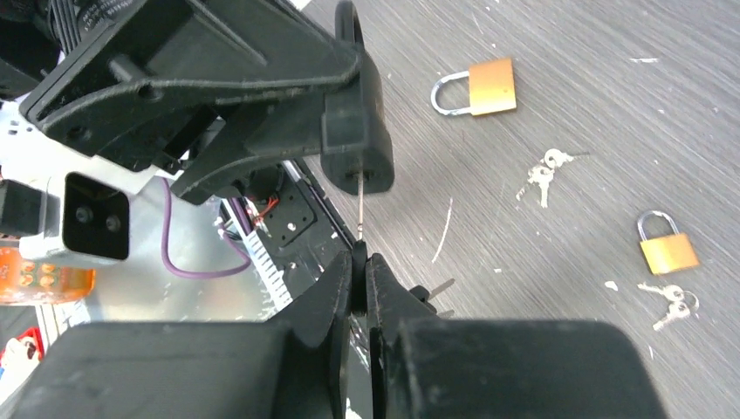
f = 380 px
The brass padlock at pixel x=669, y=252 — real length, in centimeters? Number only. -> 5.9
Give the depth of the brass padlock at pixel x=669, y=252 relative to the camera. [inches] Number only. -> 13.5
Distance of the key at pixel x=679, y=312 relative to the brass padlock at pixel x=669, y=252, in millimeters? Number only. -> 54
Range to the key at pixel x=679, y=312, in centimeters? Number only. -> 33.8
